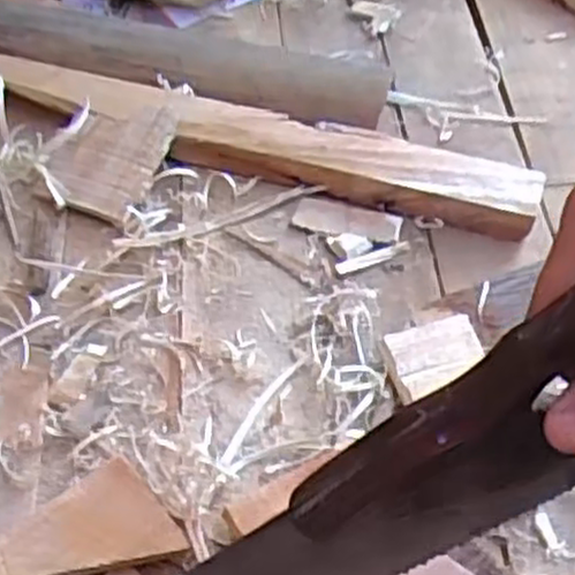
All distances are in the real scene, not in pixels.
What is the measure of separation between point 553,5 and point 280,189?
1.141 feet

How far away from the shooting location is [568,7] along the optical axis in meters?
0.82

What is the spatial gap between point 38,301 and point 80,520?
0.18 metres

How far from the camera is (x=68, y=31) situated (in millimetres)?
757

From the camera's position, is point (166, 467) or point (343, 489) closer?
point (343, 489)

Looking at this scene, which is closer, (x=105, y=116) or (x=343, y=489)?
(x=343, y=489)

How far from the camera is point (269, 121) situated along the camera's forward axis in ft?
2.25

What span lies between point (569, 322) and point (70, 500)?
0.32 meters

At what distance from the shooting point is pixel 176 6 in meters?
0.85

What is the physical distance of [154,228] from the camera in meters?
0.64

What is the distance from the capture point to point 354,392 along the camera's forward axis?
544 millimetres

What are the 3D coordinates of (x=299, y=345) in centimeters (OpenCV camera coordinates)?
(0.8, 3.8, 57.8)

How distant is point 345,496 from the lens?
26.3cm

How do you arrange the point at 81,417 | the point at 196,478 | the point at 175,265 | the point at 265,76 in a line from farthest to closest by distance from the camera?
1. the point at 265,76
2. the point at 175,265
3. the point at 81,417
4. the point at 196,478

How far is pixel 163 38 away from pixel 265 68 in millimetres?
102

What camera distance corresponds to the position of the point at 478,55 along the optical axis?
78.6 centimetres

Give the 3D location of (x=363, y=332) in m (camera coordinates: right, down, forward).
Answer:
(0.050, 0.030, 0.581)

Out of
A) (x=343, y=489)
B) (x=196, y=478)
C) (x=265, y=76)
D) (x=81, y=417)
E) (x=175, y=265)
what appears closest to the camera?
(x=343, y=489)

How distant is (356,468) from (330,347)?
315mm

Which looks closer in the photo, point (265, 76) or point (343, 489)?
point (343, 489)

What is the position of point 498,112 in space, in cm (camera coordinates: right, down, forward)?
(17.3, -14.4, 73.7)

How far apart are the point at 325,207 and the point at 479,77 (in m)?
0.21

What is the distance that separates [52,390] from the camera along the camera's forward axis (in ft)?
1.81
